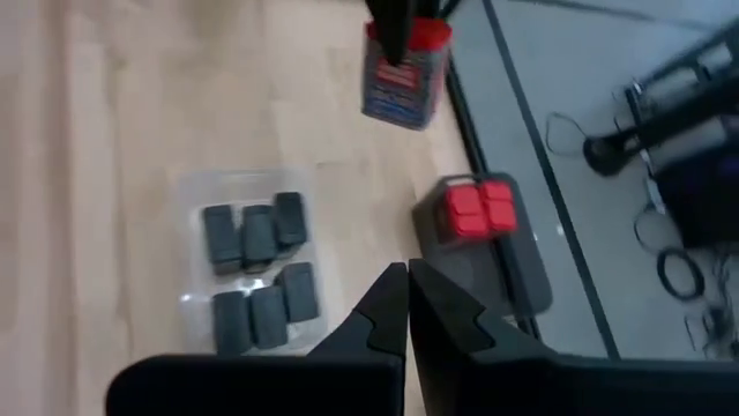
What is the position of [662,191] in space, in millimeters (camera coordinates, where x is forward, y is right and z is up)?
(2129, 1664, 103)

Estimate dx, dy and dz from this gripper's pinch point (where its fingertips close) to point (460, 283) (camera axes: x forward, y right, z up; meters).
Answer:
(0.431, 0.115, -0.089)

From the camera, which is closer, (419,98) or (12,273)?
(419,98)

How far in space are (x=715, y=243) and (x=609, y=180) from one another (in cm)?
63.5

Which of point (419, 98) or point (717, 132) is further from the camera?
point (717, 132)

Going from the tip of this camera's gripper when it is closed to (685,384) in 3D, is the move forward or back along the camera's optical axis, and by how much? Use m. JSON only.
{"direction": "back", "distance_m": 0.074}

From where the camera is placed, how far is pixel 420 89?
1.022ft

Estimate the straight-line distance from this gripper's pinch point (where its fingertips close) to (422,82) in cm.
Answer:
23.4

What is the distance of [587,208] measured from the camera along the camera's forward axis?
187.9 cm

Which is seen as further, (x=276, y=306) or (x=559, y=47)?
(x=559, y=47)

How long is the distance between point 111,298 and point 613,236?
6.956 feet

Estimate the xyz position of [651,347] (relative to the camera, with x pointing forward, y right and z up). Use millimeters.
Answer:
(1751, 1320, -654)

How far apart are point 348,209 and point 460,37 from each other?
1.76 meters

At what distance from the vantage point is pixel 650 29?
2.65 m

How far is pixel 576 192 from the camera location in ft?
6.20

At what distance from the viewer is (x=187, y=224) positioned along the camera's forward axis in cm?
43.9

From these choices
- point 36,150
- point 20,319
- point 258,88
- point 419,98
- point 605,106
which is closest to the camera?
point 419,98

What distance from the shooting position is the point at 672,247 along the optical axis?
6.619 ft

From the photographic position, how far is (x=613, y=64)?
2373 mm

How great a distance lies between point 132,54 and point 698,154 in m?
2.58

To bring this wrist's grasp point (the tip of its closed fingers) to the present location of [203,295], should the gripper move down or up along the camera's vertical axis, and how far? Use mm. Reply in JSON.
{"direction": "down", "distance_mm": 79}

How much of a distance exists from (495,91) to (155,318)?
74.25 inches

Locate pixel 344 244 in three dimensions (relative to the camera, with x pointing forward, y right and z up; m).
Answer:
(0.500, -0.038, -0.047)

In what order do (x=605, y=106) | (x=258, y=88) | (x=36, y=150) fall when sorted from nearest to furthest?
(x=36, y=150) < (x=258, y=88) < (x=605, y=106)

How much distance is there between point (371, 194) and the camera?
536mm

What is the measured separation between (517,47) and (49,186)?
2232mm

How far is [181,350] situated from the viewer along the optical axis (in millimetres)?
399
